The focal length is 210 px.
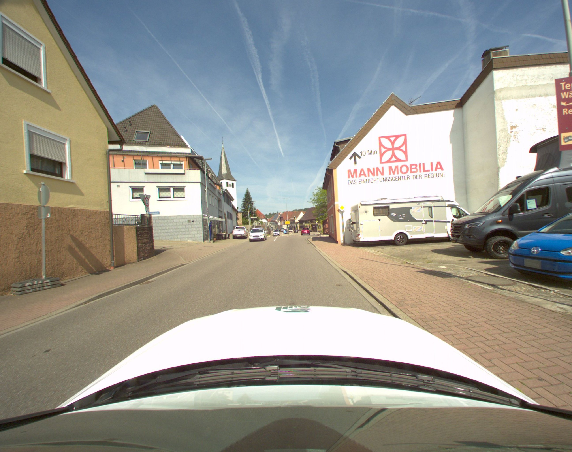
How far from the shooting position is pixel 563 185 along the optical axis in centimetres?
701

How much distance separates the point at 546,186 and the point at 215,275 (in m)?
11.4

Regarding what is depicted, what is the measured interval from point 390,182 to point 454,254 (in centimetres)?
859

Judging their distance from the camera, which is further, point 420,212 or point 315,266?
point 420,212

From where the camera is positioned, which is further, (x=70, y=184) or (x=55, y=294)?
(x=70, y=184)

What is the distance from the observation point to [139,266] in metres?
9.33

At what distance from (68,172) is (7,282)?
12.4 ft

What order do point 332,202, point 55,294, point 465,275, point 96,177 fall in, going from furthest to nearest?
point 332,202 > point 96,177 > point 55,294 > point 465,275

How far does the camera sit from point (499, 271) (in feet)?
18.0

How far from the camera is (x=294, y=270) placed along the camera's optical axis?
7.34 meters

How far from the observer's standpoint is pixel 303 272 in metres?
7.07

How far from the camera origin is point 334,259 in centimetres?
933

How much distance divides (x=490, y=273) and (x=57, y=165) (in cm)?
1325

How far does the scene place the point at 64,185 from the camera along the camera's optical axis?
7144 mm

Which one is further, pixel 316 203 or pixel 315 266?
pixel 316 203

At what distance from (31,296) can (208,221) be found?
51.6 feet

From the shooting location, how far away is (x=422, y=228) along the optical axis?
1299cm

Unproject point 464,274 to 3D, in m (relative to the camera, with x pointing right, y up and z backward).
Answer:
(4.16, -1.17, -5.11)

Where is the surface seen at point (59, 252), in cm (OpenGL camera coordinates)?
(-740, -87, -687)

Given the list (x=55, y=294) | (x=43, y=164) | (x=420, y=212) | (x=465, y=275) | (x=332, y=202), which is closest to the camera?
(x=465, y=275)

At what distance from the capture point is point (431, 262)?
6759 mm

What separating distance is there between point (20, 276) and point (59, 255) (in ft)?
3.67

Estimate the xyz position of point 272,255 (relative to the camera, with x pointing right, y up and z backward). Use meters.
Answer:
(-0.92, -1.61, -11.24)
